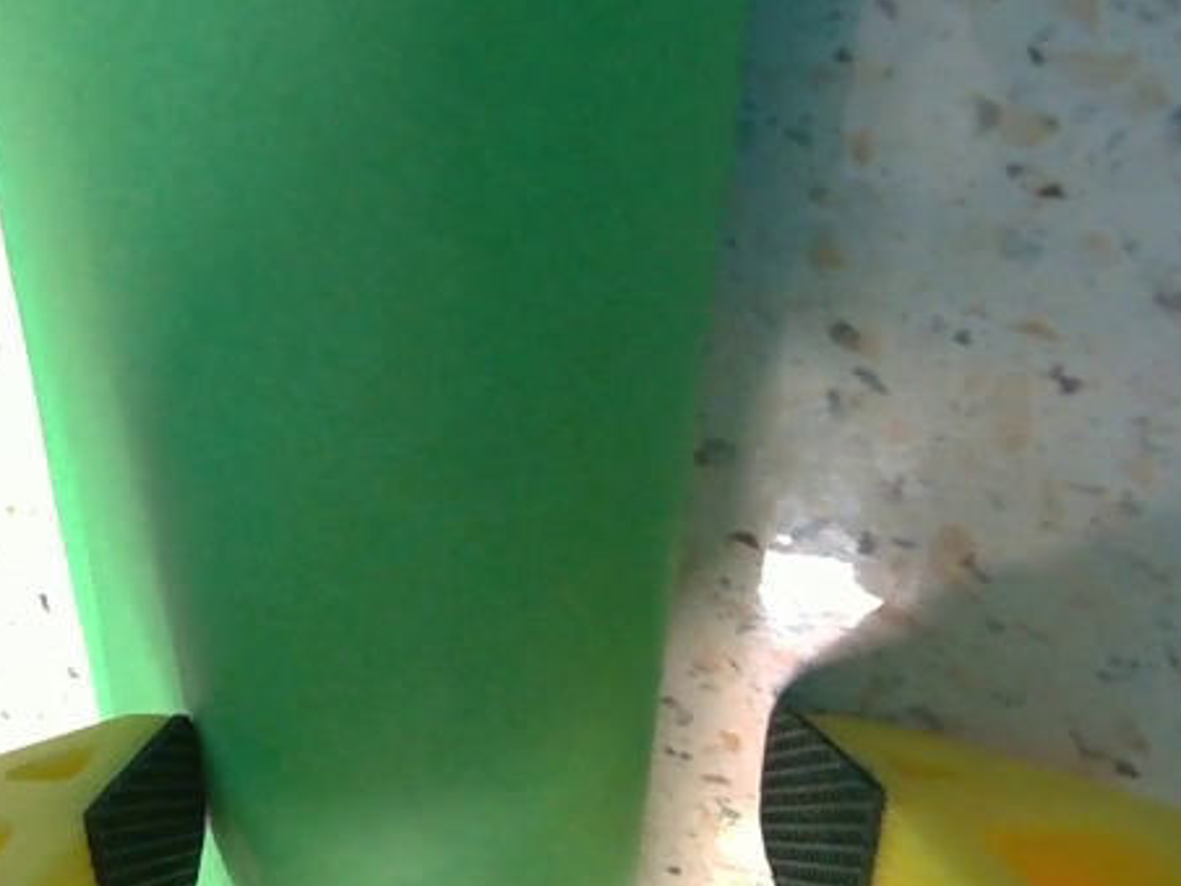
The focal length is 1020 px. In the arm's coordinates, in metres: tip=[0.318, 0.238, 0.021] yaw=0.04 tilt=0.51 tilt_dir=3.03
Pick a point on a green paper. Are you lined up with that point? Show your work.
Green paper: at (355, 37)
Going straight down, the gripper lands at: (483, 764)
Gap right in the image ≈ -0.003 m
Gap up in the image ≈ 0.063 m
Image right, in the arm's axes = (cos(yaw), sin(yaw)) = (cos(0.04), sin(0.04)) = (0.999, 0.040)
Image up, in the arm's axes = (-sin(yaw), cos(yaw)) = (-0.040, 0.999)
Move = gap right × image right + gap up × image up = -0.003 × (0.999, 0.040) + 0.063 × (-0.040, 0.999) = (-0.006, 0.063) m
Target = tip + move = (0.318, 0.238) + (-0.006, 0.063) = (0.312, 0.301) m
Distance to move = √((-0.006)² + 0.063²) = 0.063 m
Lined up (within 0.02 m)? 0.063 ≥ 0.02, so no
